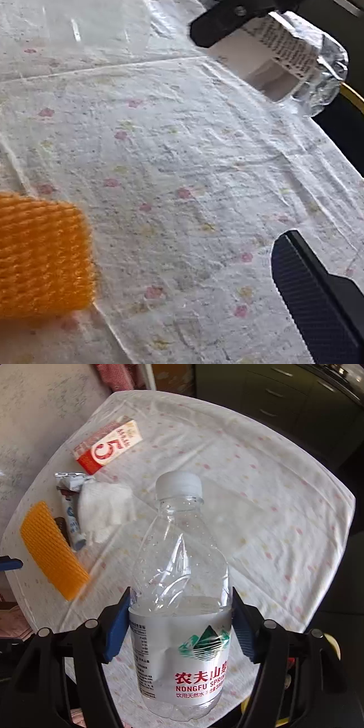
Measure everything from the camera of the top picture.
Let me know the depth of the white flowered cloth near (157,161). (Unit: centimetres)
27.1 cm

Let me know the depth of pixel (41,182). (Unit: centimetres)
22.6 cm

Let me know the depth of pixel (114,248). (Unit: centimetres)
21.8 cm

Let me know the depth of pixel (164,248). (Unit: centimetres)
23.1 cm

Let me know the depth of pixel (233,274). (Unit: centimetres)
23.7 cm

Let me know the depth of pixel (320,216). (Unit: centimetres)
29.6 cm

